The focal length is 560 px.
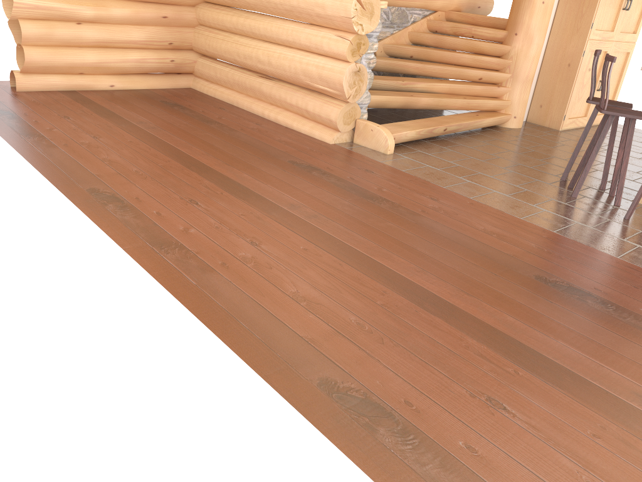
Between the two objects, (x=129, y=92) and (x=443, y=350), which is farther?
(x=129, y=92)

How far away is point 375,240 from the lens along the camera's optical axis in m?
3.95

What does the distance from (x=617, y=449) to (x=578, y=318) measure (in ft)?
3.57

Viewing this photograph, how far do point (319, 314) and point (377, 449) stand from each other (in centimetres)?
95

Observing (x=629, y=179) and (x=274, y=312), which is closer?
(x=274, y=312)

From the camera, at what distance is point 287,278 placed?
3.30m

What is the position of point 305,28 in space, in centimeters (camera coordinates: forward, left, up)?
(623, 17, 238)

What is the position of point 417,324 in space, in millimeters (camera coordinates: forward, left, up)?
(3014, -525, -450)

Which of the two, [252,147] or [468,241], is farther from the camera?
[252,147]

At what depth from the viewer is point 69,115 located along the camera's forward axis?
6019mm

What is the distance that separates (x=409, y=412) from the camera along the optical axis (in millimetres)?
2367

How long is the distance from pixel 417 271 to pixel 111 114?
14.1 ft

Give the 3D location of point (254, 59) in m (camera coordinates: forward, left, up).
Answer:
(6.94, 0.83, 2.27)

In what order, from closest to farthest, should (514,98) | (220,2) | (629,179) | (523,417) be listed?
1. (523,417)
2. (629,179)
3. (220,2)
4. (514,98)

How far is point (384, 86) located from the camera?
23.8ft

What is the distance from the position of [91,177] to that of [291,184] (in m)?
1.62

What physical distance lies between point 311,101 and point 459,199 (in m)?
2.28

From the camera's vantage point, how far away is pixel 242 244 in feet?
12.0

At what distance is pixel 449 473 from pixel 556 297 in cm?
179

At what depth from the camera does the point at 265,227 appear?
3.93m

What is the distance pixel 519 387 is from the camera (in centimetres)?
261

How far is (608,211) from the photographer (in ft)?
16.9

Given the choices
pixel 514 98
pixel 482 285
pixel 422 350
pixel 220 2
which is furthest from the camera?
pixel 514 98
